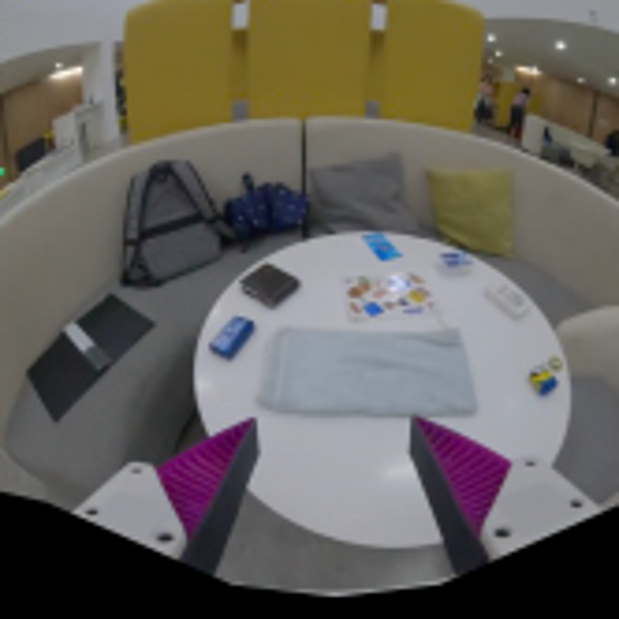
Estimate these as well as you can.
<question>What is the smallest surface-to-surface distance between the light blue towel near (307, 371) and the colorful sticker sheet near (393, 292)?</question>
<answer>6 centimeters</answer>
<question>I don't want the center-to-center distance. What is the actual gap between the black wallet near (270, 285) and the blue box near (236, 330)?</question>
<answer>7 centimeters</answer>
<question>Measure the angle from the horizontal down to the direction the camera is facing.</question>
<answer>45°</answer>
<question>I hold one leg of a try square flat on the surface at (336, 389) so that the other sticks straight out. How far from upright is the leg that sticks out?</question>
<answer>1°</answer>
